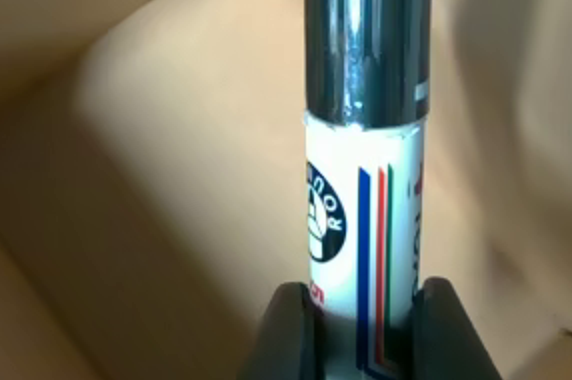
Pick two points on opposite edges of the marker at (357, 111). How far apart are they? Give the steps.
Physical size ≈ 1.4 cm
Opposite edges: (307, 111), (427, 111)
Apparent size = 427 - 307 = 120 px
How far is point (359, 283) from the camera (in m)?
0.079
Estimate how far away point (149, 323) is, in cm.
21.6
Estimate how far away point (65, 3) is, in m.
0.190
